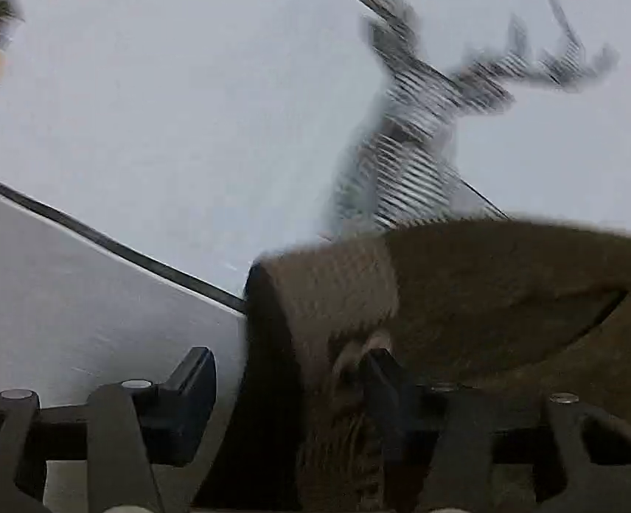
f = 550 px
From where the picture was taken, point (208, 186) is about 9.0 inches away.
From where the picture was taken, point (452, 12) is about 10.5 inches away.
From where the picture was taken, point (300, 239) is about 8.9 inches away.
From where the picture was taken, point (382, 163) is about 9.4 inches away.
From where the picture was taken, point (301, 106) is about 9.6 inches away.
From where the picture was taken, point (289, 183) is about 9.2 inches away.
Measured point to point, point (452, 12) and point (208, 186) are 6.3 inches apart.
The distance between the lens and point (542, 19) is 10.8 inches.
